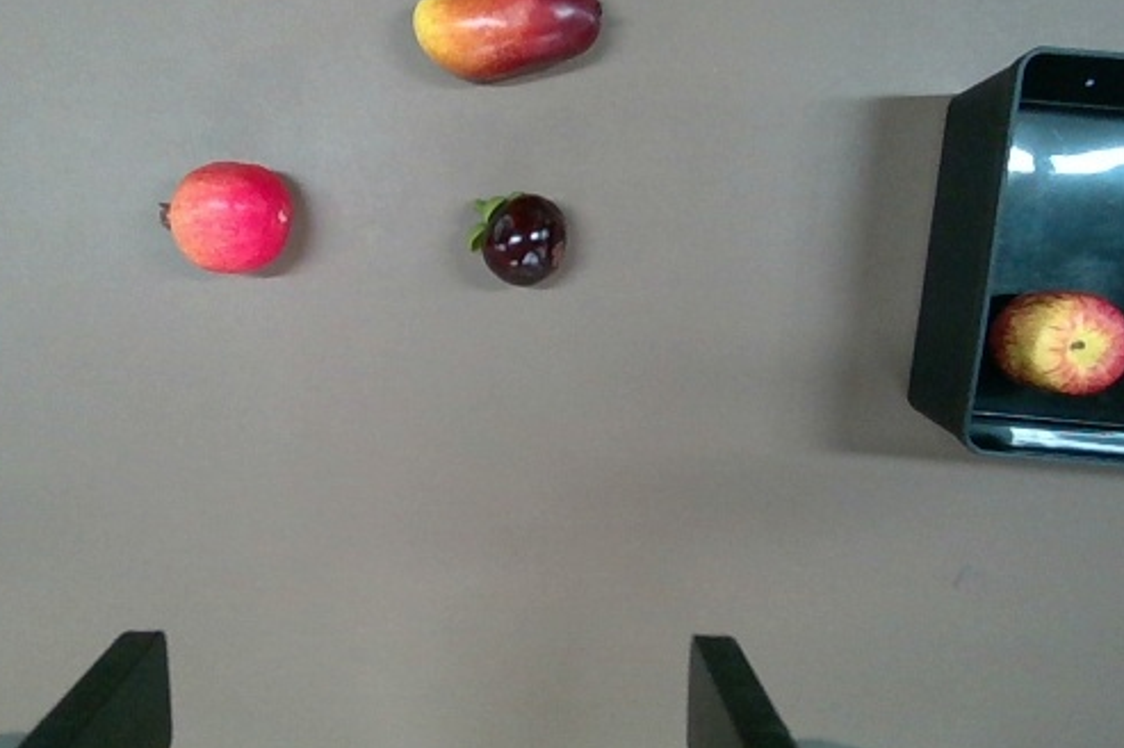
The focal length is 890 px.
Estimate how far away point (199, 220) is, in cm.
56.9
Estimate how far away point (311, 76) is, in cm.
62.1
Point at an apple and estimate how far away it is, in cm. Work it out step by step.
Pixel: (1059, 343)
Edge pixels: (1061, 293), (1061, 395)
Size in pixels = 395 - 293 = 102 px
Real size ~ 6.6 cm
Depth = focal length * real size / size in pixels = 890 * 6.6 / 102 = 57.6 cm
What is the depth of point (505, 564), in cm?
65.9
